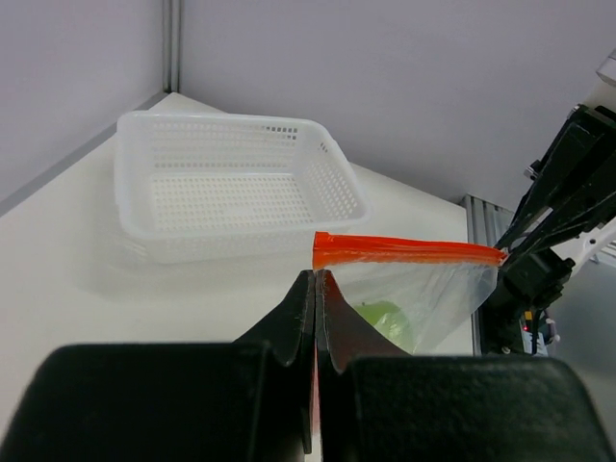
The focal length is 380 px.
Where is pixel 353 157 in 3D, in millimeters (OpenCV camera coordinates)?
(94, -171, 869)

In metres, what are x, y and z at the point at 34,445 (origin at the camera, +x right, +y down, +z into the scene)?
(-0.022, 0.017, 0.029)

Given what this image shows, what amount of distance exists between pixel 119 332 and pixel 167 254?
11.2cm

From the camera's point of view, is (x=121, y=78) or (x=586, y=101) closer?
(x=586, y=101)

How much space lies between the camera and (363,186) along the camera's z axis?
78.6cm

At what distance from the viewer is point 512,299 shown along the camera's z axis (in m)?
0.585

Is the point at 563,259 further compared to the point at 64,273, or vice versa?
the point at 563,259

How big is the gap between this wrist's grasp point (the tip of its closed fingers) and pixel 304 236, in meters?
0.406

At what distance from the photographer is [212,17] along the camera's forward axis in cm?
74.8

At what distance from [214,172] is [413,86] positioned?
0.419m

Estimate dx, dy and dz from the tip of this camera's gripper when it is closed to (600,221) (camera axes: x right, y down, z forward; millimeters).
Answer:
(239, -27, 161)

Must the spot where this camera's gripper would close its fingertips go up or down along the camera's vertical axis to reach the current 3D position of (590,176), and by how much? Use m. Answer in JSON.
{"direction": "up", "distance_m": 0.060}

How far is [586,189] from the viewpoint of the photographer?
28.3cm

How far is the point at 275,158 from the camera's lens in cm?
71.5

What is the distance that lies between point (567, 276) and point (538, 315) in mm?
136

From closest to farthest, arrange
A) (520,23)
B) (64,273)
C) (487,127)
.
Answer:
(64,273) → (520,23) → (487,127)

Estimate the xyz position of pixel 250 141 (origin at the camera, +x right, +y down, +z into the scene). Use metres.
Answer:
(-0.111, -0.162, 0.673)

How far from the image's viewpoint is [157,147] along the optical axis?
61.7 cm

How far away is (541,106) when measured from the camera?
0.697m

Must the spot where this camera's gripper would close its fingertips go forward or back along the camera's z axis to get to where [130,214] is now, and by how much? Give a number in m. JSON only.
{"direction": "forward", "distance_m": 0.298}

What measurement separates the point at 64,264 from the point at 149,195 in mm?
162

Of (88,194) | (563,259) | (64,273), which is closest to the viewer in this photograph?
(64,273)

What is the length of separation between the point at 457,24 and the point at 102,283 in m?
0.695

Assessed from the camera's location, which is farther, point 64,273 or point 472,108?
point 472,108

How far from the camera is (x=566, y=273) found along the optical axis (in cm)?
51.6

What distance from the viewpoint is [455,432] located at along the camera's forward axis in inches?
1.16
